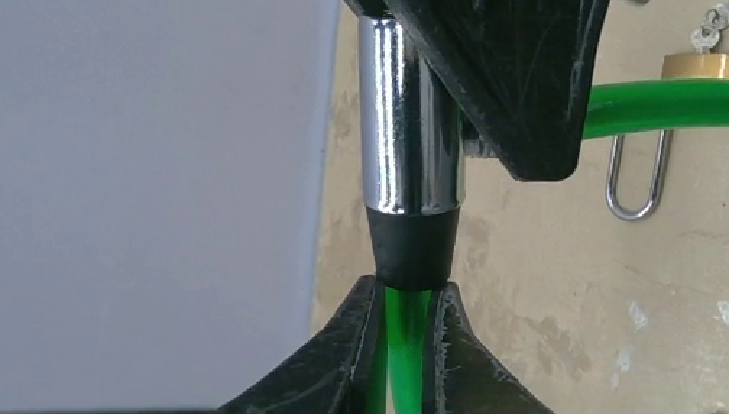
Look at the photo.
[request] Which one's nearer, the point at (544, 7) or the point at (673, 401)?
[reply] The point at (544, 7).
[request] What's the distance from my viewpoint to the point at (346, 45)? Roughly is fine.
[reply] 0.81m.
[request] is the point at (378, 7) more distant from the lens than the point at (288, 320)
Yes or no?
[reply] No.
